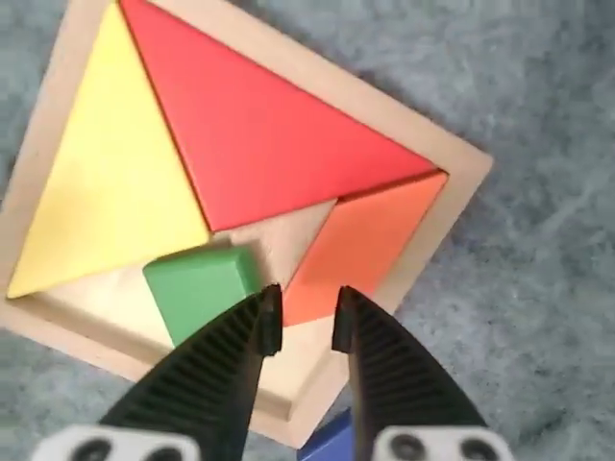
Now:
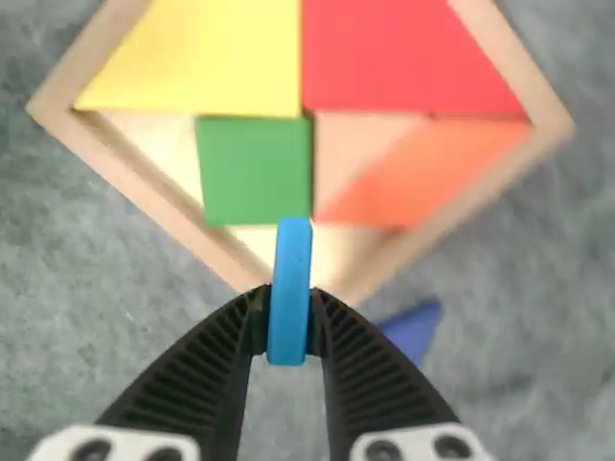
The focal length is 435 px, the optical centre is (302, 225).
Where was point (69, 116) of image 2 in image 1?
[10, 305]
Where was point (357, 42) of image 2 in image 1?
[240, 156]
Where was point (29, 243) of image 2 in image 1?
[20, 421]
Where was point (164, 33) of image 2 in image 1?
[63, 207]
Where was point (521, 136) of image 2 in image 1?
[438, 187]
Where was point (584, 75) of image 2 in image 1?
[483, 104]
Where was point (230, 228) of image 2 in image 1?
hidden
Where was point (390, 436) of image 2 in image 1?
on the gripper
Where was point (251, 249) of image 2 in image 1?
hidden
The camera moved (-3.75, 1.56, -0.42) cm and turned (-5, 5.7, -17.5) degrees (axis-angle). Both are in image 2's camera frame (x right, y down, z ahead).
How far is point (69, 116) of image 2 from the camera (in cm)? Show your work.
In image 1: (10, 305)
Lens distortion: small
Without the rotation = (10, 305) rotated by (5, -5.7, 17.5) degrees = (-62, 167)
Parallax in x = -62 - 69 = -131 px
Pixels from centre = -62 - 302 = -364 px
Depth = (focal length * move right - pixels from centre * move ahead) / parallax = (435 * (-3.75) - (-364) * (-0.42)) / (-131) = (-1631.25 - 152.88) / (-131) = -1784.13 / (-131) = 13.6 cm
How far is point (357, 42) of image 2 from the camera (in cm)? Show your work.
In image 1: (240, 156)
Lens distortion: small
Without the rotation = (240, 156) rotated by (5, -5.7, 17.5) degrees = (225, 93)
Parallax in x = 225 - 357 = -132 px
Pixels from centre = 225 - 302 = -77 px
Depth = (focal length * move right - pixels from centre * move ahead) / parallax = (435 * (-3.75) - (-77) * (-0.42)) / (-132) = (-1631.25 - 32.34) / (-132) = -1663.59 / (-132) = 12.6 cm
